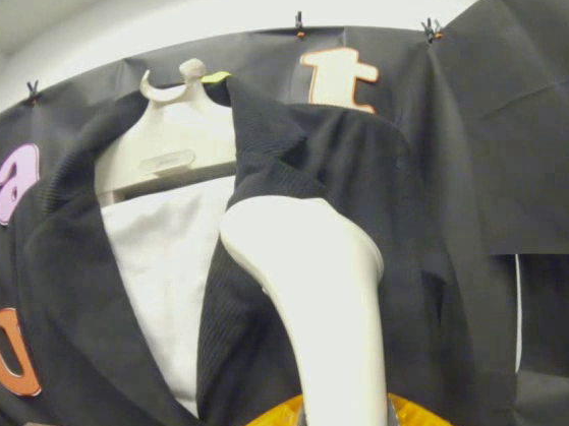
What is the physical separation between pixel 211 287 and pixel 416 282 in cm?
14.7

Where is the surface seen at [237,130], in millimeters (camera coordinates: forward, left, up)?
(249, 39, 75)

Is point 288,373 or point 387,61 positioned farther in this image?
point 387,61

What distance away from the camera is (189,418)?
17.9 cm

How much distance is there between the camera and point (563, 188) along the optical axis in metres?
0.44

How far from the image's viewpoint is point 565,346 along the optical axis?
1.599 feet

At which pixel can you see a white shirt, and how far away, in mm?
(171, 272), 231 mm

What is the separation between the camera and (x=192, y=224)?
9.41 inches

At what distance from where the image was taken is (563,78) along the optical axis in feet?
1.24

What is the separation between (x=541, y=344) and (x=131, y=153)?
93.7 cm

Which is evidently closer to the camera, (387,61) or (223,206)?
(223,206)

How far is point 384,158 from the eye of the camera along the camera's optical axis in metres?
0.25

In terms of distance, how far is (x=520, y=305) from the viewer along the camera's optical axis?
2.192 feet

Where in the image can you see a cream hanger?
(176, 135)

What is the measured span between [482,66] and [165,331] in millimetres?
825

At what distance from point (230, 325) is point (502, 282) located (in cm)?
76.2

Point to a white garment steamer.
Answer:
[328,332]

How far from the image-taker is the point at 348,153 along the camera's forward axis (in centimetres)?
25.0

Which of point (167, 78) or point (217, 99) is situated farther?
point (167, 78)

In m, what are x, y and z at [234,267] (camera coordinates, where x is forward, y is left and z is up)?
(0.210, 0.033, -0.040)

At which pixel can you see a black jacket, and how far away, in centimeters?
(343, 200), 23.2 centimeters
